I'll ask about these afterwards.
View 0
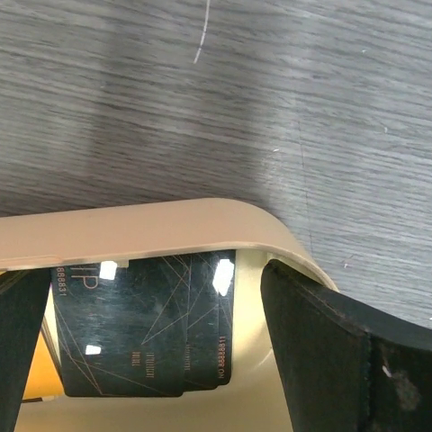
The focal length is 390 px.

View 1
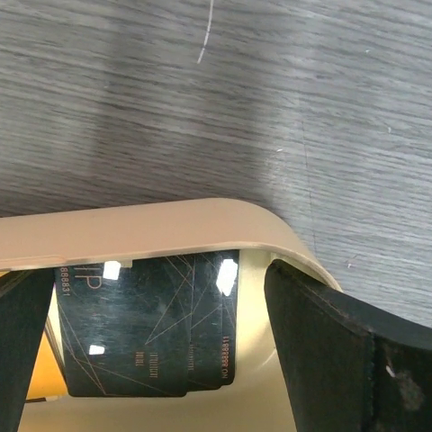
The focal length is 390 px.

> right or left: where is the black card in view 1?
left
